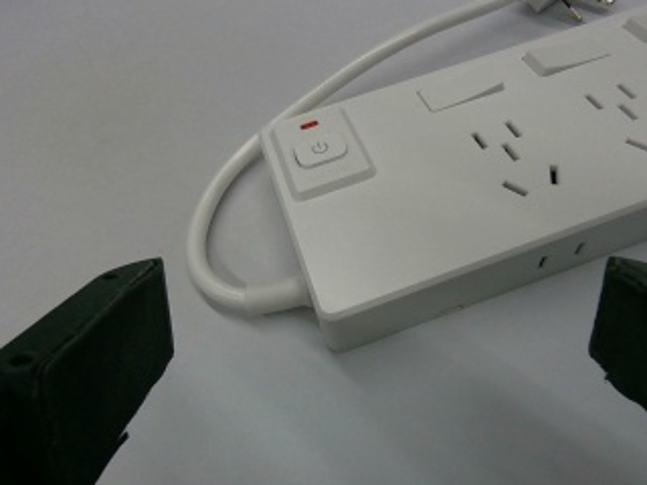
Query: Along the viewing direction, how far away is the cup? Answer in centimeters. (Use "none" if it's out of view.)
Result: none
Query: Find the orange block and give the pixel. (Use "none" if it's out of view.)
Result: none
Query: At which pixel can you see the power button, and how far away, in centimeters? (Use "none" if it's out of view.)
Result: <318, 154>, 15.1 centimeters
